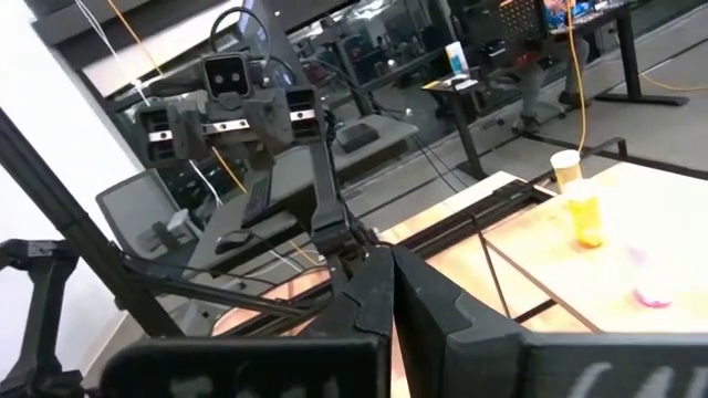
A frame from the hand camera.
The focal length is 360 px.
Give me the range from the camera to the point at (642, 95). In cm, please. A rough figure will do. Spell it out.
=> two hundred seventy-two centimetres
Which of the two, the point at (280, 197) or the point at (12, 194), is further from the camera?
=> the point at (12, 194)
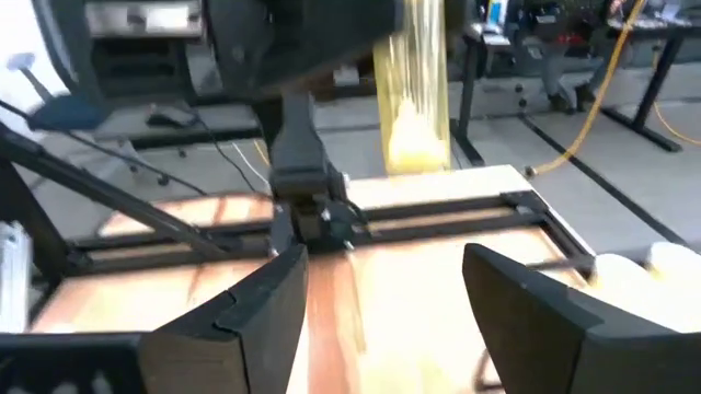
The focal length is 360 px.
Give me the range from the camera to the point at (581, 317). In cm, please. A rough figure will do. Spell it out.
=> six centimetres
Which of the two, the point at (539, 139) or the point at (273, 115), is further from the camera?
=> the point at (539, 139)
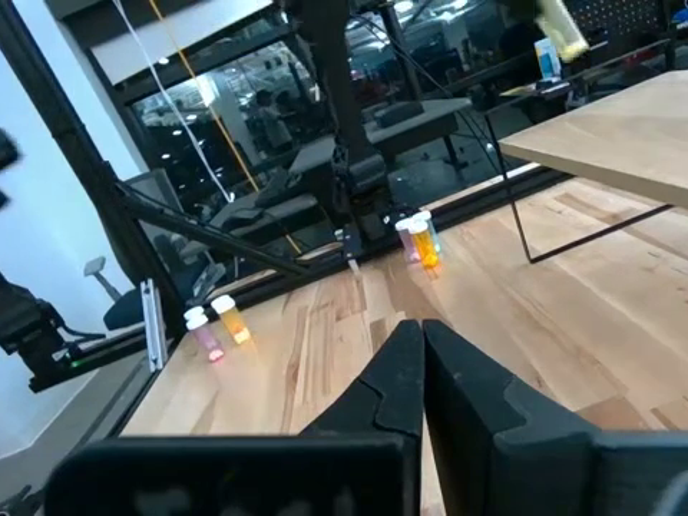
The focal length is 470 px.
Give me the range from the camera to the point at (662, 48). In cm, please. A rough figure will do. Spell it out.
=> two hundred two centimetres
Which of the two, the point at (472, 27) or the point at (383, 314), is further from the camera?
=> the point at (472, 27)
